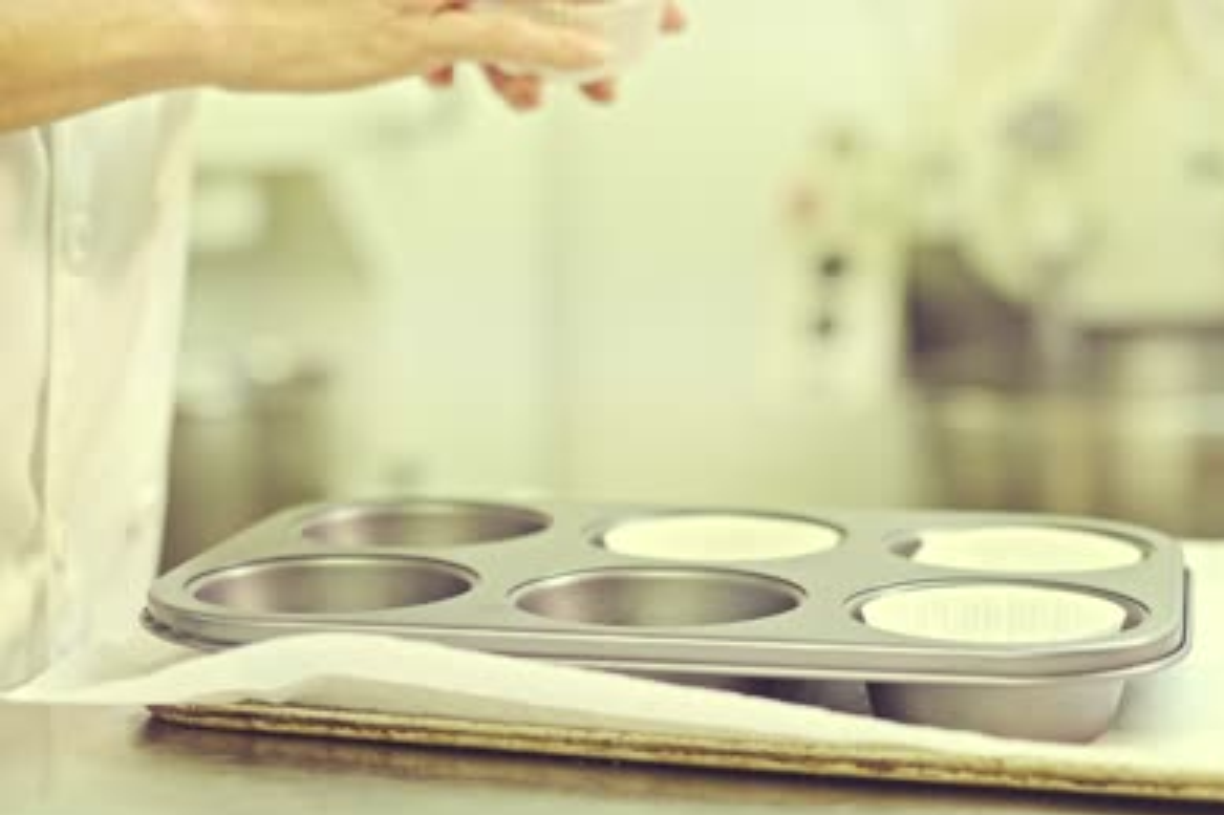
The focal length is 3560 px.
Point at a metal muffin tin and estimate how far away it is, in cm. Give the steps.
Location: (684, 605)
Edges: (165, 577), (1184, 643)
Apparent span = √((1184 − 165)² + (643 − 577)²) = 1021 px
Real span ≈ 26.5 cm
Distance from the camera = focal length × real span ÷ apparent span = 3560 × 26.5 ÷ 1021 = 92.4 cm
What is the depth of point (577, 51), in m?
1.005
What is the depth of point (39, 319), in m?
1.043
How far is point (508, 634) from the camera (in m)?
0.874
